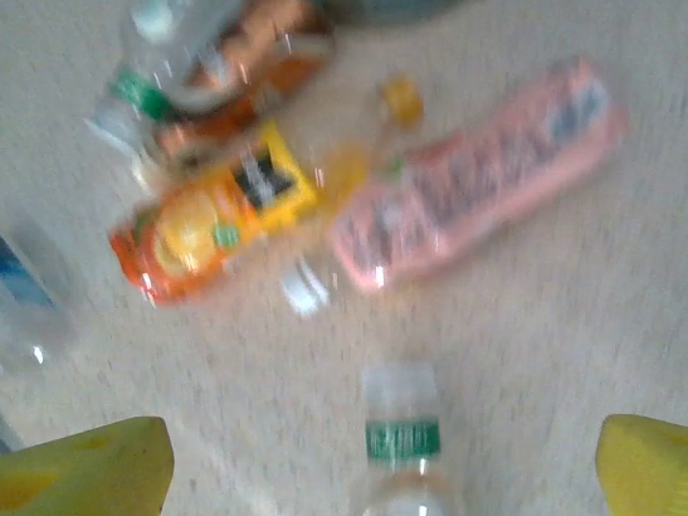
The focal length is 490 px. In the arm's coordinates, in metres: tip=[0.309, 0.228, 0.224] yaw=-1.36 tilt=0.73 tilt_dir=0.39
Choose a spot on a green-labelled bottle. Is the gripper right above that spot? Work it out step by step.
Green-labelled bottle: at (398, 454)
Spot straight below the gripper: (434, 407)
Gap right in the image ≈ -0.017 m
Gap up in the image ≈ -0.023 m
Image right, in the arm's axes = (cos(yaw), sin(yaw)) = (cos(-1.36), sin(-1.36)) = (0.209, -0.978)
Image up, in the arm's axes = (-sin(yaw), cos(yaw)) = (0.978, 0.209)
Move = gap right × image right + gap up × image up = -0.017 × (0.209, -0.978) + (-0.023) × (0.978, 0.209) = (-0.026, 0.012) m
Target = tip + move = (0.309, 0.228) + (-0.026, 0.012) = (0.283, 0.240) m
Length of the move = √((-0.026)² + 0.012²) = 0.029 m
Lined up (within 0.02 m)? 0.029 ≥ 0.02, so no
